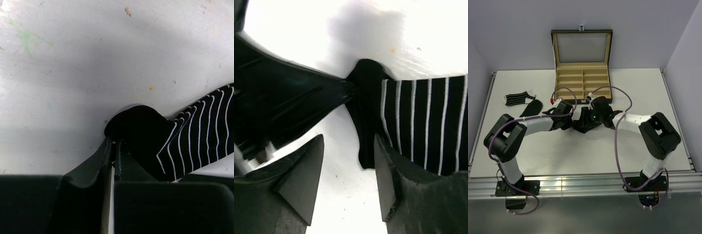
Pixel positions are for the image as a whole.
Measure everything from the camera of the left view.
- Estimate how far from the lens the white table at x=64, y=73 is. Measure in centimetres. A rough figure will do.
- 12cm.
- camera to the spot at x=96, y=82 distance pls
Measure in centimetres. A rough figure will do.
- 13cm.
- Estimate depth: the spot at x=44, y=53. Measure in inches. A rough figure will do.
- 5in.
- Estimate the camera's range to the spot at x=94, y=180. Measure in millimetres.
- 70mm.
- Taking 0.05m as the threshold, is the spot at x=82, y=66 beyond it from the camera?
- Yes.
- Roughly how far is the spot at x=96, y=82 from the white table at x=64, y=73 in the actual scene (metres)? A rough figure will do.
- 0.02m.
